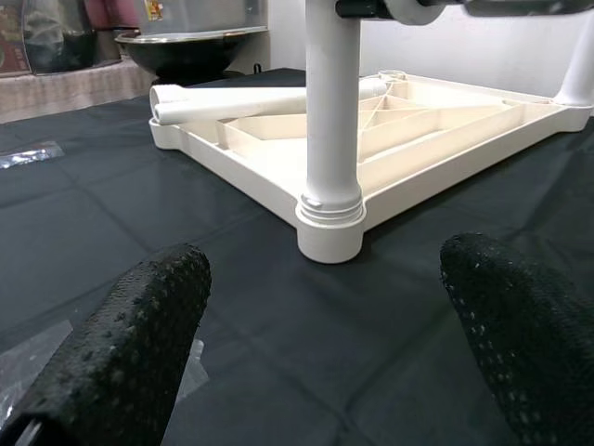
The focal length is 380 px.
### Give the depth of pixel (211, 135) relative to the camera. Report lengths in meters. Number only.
0.445

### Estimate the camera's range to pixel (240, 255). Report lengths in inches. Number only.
10.3

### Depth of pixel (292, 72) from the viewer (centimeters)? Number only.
87.7

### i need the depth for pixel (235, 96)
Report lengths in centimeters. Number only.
45.1

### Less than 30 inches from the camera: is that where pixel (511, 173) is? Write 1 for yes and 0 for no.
1

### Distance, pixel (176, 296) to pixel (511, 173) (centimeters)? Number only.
37.9

